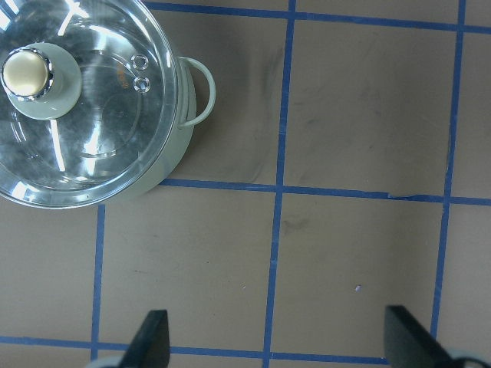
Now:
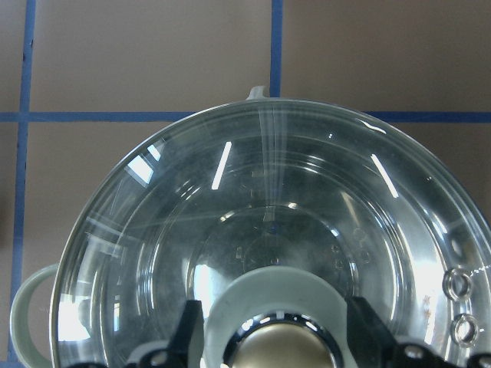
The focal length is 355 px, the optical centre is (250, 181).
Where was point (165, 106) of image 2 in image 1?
out of view
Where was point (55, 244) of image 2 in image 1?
out of view
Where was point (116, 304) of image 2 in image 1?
out of view
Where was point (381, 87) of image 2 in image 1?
out of view
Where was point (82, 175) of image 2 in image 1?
out of view
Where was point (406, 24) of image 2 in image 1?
out of view
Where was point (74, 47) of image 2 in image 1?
out of view
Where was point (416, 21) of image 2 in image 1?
out of view
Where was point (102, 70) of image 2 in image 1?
out of view
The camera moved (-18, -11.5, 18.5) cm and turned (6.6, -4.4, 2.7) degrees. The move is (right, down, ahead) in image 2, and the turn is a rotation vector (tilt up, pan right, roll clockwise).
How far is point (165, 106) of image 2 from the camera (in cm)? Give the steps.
Match in image 1: out of view, so can't triangulate
Depth by eye ≈ 33.4 cm
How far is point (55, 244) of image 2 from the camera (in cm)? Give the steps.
Match in image 1: out of view, so can't triangulate
Depth by eye ≈ 33.3 cm
